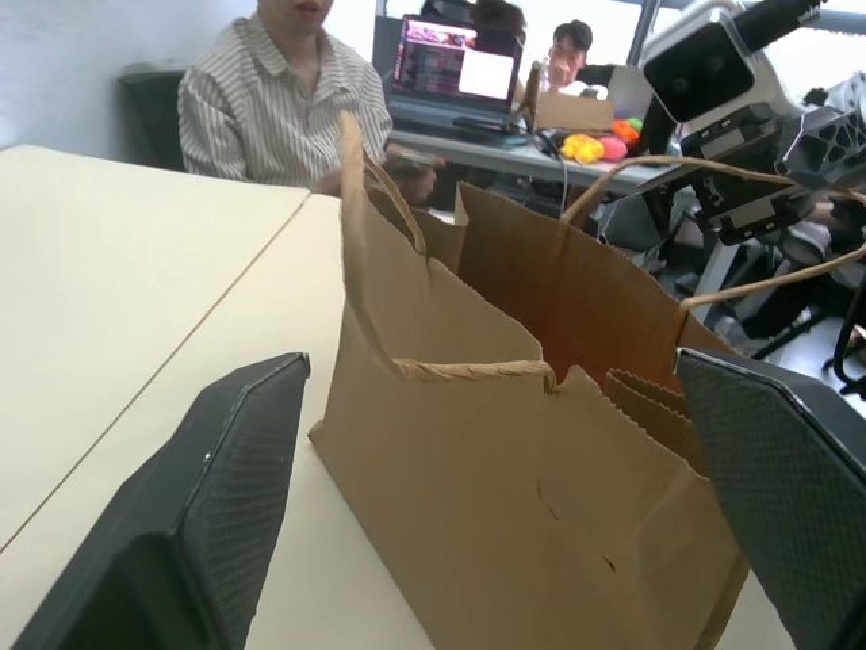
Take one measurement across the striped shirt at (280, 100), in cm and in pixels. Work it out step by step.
True span ≈ 39.6 cm
Edge pixels: (180, 88), (388, 114)
Span in the image = √((388 − 180)² + (114 − 88)²) = 210 px
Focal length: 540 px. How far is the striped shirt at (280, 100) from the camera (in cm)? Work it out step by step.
Depth = focal length × true span / span in the image = 540 × 39.6 / 210 = 101.8 cm
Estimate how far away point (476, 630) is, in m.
0.210
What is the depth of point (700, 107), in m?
0.262
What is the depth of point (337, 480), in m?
0.306
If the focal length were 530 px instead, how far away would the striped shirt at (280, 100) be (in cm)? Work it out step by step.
Depth = focal length × true span / span in the image = 530 × 39.6 / 210 = 99.9 cm
